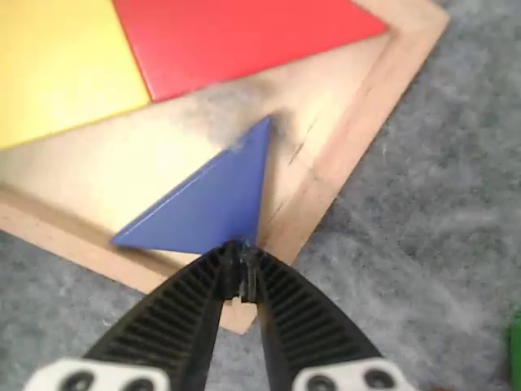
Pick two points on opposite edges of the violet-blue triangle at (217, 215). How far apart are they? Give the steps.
Real size ~ 2.7 cm
Edge pixels: (188, 177), (235, 238)
Size in pixels = sqrt((235 - 188)**2 + (238 - 177)**2) = 77 px
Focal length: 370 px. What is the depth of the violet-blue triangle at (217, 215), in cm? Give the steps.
Depth = focal length * real size / size in pixels = 370 * 2.7 / 77 = 13.0 cm
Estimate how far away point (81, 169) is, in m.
0.121
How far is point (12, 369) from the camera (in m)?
0.150
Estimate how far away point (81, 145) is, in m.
0.119
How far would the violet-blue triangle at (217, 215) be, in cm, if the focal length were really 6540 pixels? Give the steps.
Depth = focal length * real size / size in pixels = 6540 * 2.7 / 77 = 229.3 cm
